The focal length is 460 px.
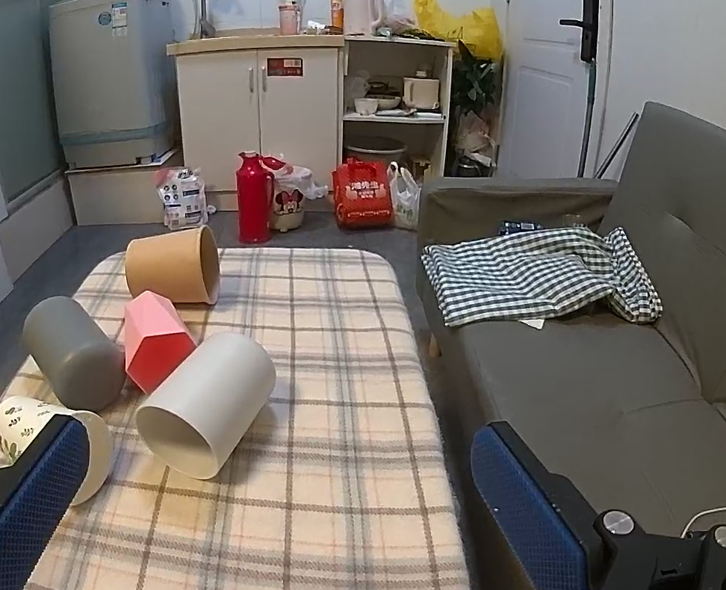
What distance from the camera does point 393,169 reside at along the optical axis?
1.92 metres

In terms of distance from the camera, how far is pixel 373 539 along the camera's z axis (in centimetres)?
27.6

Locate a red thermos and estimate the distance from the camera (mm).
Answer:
[254, 197], 1689 mm

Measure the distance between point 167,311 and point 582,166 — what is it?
124.9 centimetres

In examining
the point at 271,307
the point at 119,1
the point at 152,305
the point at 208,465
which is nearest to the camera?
the point at 208,465

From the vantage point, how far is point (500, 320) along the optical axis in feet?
2.85

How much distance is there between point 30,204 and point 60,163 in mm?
338

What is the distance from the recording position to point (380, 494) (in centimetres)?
30.7

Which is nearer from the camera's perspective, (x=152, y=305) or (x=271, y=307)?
(x=152, y=305)

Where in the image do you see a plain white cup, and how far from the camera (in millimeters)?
(208, 402), 288 millimeters

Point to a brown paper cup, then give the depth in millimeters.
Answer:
[171, 264], 441 millimeters

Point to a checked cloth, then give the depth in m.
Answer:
[529,272], 0.955 m

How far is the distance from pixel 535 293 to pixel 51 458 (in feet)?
3.05

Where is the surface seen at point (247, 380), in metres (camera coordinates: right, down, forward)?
(-0.082, 0.062, 0.322)

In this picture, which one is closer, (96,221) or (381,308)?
(381,308)

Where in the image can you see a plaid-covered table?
(282, 571)

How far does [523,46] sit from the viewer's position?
1.76 metres

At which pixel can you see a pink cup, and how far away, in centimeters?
(154, 340), 34.0 centimeters

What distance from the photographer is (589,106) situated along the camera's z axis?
114.3 cm

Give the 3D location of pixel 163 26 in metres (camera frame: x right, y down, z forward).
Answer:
(-0.851, -1.227, 1.685)

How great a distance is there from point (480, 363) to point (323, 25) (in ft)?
5.70

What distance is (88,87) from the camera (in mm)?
1556

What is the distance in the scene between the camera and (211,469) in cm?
30.2
